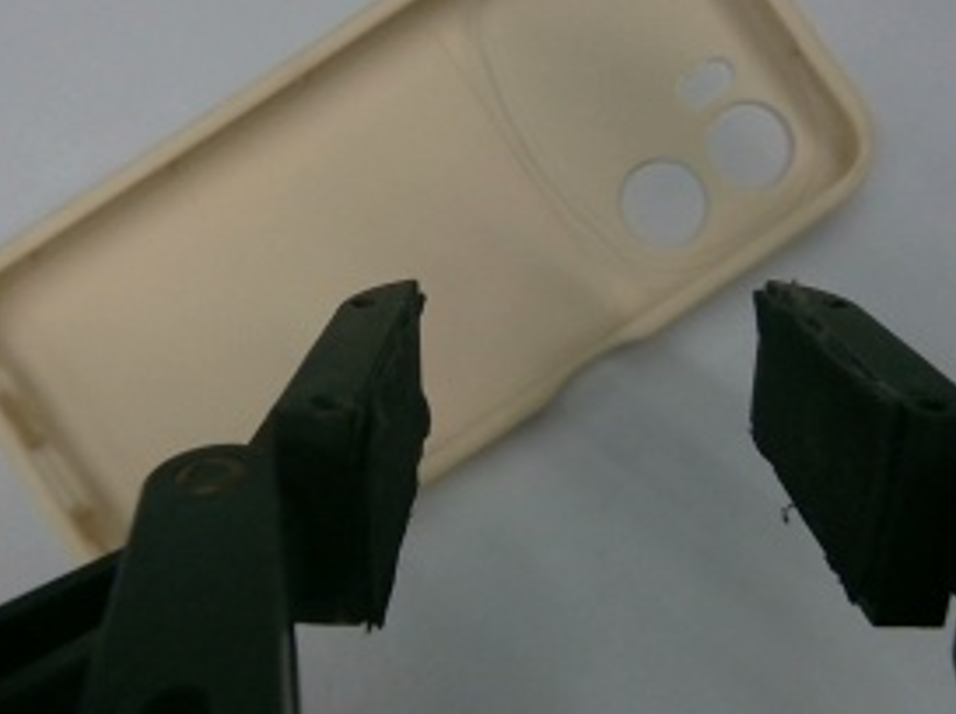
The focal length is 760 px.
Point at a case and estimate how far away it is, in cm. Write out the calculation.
Location: (555, 141)
Endpoints: (290, 60), (522, 414)
Size in pixels = √((522 − 290)² + (414 − 60)²) = 423 px
True size ≈ 8.3 cm
Distance from the camera = focal length × true size / size in pixels = 760 × 8.3 / 423 = 14.9 cm
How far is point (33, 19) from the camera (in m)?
0.15
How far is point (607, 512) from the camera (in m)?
0.15
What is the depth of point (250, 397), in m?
0.15
